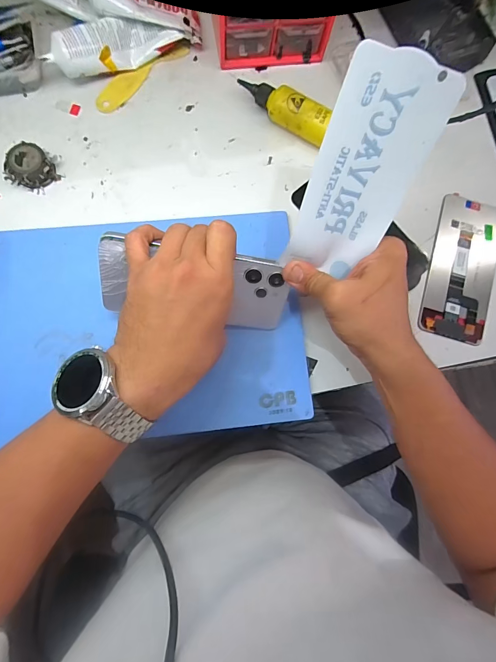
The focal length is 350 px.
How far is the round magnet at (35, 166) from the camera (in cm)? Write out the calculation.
Edge pixels: (4, 177), (61, 177)
Real span ~ 5.9 cm
Apparent span = 61 - 4 = 57 px
Depth = focal length * real span / apparent span = 350 * 5.9 / 57 = 36.2 cm
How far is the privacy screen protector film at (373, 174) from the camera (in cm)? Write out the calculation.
Edge pixels: (417, 48), (333, 277)
Real span ~ 17.6 cm
Apparent span = sqrt((417 - 333)**2 + (277 - 48)**2) = 244 px
Depth = focal length * real span / apparent span = 350 * 17.6 / 244 = 25.2 cm
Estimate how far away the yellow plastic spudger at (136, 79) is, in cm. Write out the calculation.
Edge pixels: (99, 111), (183, 43)
Real span ~ 12.3 cm
Apparent span = sqrt((183 - 99)**2 + (111 - 43)**2) = 108 px
Depth = focal length * real span / apparent span = 350 * 12.3 / 108 = 39.9 cm
